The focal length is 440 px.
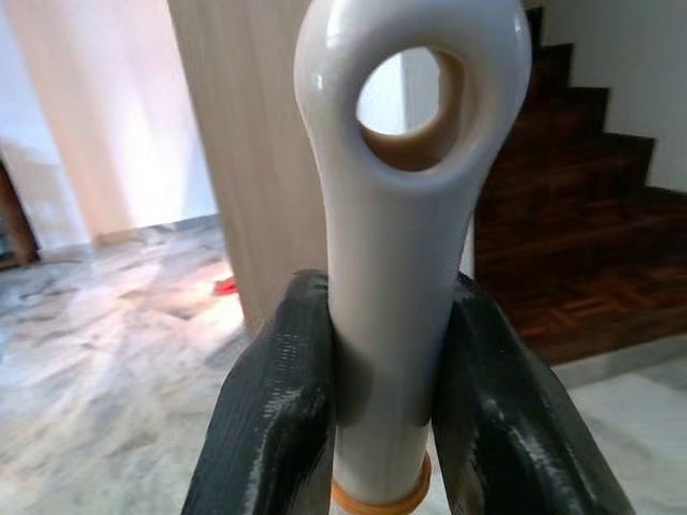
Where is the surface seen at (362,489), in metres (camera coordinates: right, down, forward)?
(0.003, 0.049, 0.090)

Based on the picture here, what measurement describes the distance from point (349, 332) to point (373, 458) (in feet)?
0.104

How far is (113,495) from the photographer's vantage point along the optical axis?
41.14 inches

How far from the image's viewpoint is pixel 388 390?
74mm

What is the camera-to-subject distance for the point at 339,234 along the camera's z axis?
0.065 metres

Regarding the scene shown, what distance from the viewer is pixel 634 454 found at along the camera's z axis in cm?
97.8

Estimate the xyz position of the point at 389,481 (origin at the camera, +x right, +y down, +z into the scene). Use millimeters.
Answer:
(9, 47, 91)

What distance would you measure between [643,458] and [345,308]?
1.198 m

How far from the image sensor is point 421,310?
67 mm

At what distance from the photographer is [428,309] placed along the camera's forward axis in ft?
0.223

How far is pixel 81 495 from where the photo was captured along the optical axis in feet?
3.464

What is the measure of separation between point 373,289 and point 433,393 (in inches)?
1.21

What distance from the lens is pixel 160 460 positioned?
3.675 ft

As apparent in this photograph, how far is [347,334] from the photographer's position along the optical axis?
69 mm

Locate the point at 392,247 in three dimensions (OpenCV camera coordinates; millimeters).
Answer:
(6, -1, 62)

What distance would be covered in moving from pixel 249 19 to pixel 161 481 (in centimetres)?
117.3
